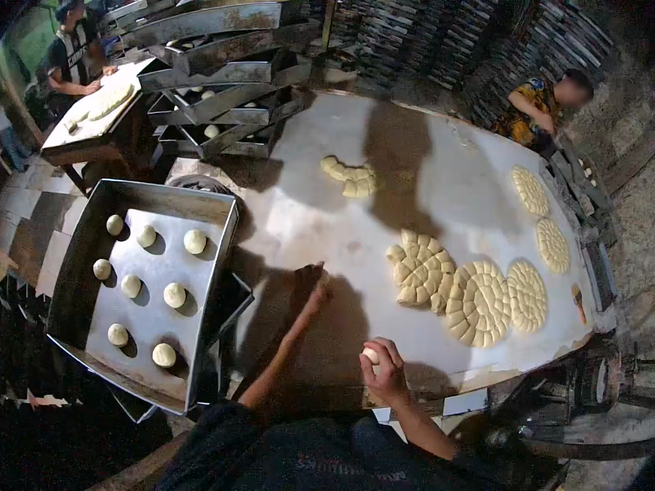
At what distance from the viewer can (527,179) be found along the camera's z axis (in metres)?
0.966

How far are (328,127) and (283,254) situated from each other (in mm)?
507

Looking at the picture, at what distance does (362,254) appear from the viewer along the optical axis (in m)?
0.670

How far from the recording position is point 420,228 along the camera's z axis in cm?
72.1

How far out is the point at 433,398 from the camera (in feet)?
1.815

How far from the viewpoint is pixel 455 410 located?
1.323 m

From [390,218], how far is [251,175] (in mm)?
437

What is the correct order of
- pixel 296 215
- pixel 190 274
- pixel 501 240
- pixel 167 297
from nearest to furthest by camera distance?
pixel 167 297
pixel 190 274
pixel 296 215
pixel 501 240

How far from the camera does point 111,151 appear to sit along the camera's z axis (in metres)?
0.894

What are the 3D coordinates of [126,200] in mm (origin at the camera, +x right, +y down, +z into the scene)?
(-470, -102, 443)

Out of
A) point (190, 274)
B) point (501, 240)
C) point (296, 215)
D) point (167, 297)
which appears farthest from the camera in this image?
point (501, 240)

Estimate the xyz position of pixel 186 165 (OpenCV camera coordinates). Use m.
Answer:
(-0.466, -0.263, 0.702)

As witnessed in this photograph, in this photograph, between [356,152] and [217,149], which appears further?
[356,152]

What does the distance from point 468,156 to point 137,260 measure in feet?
4.084

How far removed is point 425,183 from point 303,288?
572 millimetres

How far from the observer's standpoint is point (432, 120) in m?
1.013

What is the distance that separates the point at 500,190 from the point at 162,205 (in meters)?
1.229

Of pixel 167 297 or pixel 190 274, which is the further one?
pixel 190 274

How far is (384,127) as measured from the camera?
2.967 ft

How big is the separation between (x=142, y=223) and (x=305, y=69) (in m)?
3.197

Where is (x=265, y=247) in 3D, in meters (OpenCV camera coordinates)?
(-0.159, 0.006, 0.633)

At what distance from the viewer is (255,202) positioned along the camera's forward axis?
688 millimetres
